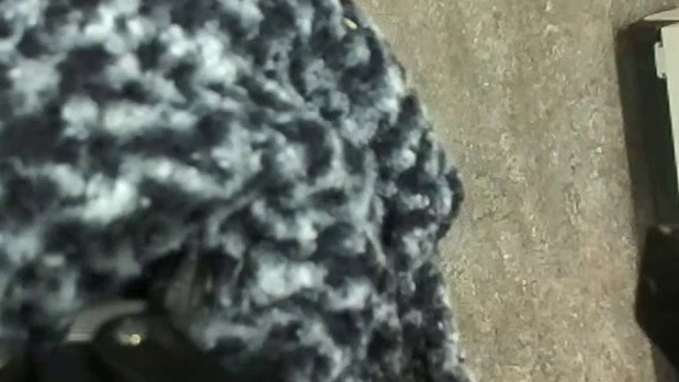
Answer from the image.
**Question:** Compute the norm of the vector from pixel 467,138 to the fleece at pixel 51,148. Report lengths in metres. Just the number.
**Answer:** 1.21

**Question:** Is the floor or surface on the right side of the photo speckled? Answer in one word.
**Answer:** Yes

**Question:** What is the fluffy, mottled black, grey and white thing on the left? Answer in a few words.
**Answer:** A piece of fleecy fabric

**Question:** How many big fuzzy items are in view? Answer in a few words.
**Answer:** Just one

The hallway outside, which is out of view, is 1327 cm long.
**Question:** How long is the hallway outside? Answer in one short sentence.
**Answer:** The hallway outside is 1327 cm long.

